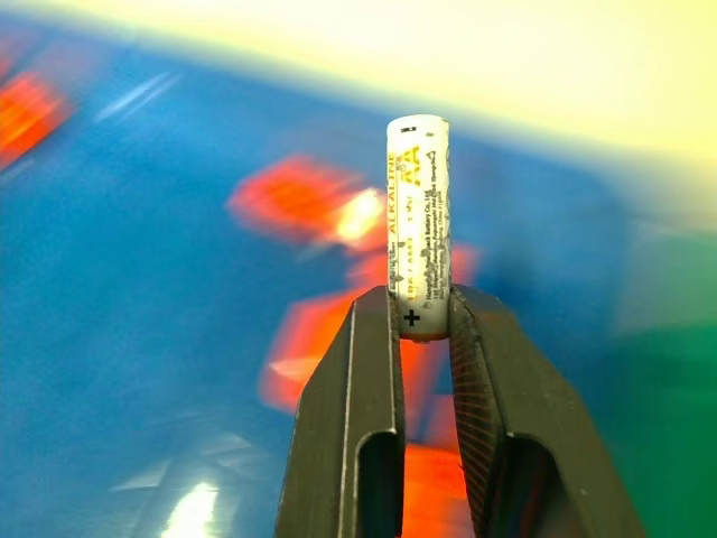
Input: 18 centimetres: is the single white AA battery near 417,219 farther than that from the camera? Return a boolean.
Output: false
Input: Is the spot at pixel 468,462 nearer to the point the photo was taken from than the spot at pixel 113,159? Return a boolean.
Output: true
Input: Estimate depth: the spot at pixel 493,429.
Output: It's roughly 6.2 centimetres from the lens.
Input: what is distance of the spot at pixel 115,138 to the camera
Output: Estimated at 20.3 centimetres.
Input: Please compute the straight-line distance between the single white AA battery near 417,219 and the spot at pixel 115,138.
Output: 17.1 centimetres
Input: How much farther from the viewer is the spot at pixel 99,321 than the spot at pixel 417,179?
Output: It's 7.1 centimetres deeper.
